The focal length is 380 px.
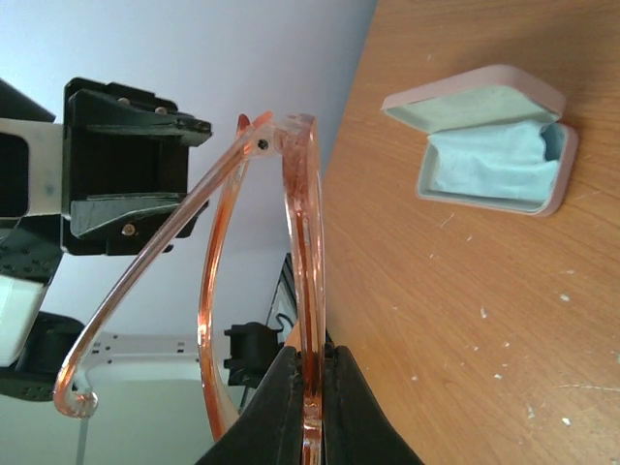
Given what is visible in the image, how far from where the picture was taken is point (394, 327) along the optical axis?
1.431ft

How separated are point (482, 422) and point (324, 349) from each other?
0.952 ft

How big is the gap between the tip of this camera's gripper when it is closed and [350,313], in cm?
45.8

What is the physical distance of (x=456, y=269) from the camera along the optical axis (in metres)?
0.36

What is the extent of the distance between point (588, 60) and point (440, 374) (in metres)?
0.28

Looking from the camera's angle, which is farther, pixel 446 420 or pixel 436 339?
pixel 436 339

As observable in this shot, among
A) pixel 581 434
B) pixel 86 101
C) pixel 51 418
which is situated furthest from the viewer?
pixel 51 418

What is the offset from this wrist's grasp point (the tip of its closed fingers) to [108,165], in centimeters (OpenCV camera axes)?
(-11.4, -6.9, 11.5)

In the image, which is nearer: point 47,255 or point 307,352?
point 307,352

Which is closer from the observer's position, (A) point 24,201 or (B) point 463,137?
(A) point 24,201

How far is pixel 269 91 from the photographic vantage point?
2.335 feet

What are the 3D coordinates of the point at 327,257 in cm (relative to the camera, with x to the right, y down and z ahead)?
(3.1, 4.5, 64.8)

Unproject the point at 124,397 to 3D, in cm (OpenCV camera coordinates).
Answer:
(-49.4, 44.6, 100.2)

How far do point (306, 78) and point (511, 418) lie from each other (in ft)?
2.08

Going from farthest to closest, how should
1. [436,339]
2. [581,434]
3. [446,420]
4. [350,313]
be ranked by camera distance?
1. [350,313]
2. [436,339]
3. [446,420]
4. [581,434]

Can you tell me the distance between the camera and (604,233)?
0.790ft

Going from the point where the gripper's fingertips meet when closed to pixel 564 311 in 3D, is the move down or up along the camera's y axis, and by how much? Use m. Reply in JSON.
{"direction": "down", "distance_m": 0.023}

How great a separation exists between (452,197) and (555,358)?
166 millimetres

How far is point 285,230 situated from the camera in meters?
0.83

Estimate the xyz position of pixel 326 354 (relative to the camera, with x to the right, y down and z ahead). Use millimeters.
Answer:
(4, 27, 83)

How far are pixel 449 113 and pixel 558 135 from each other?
87 millimetres

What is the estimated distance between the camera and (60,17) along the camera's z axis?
591 millimetres

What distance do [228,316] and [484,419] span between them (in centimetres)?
67.3

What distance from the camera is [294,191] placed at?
0.09 metres

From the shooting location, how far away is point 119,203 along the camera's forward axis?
18.3cm

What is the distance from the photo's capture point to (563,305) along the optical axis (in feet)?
0.85

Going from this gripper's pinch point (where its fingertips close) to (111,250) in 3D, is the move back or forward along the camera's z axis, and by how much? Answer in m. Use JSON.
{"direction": "forward", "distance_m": 0.126}
